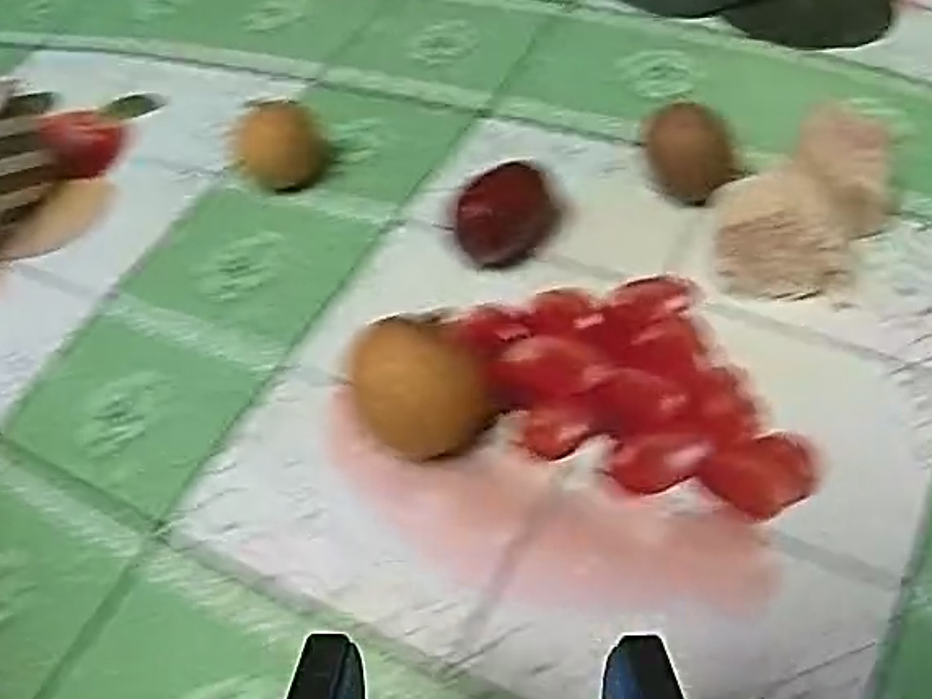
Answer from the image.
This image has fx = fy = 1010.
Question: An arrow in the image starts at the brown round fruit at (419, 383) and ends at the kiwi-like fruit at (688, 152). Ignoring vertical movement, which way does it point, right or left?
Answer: right

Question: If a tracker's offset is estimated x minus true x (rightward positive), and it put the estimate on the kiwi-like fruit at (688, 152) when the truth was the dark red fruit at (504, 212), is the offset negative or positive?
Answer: positive

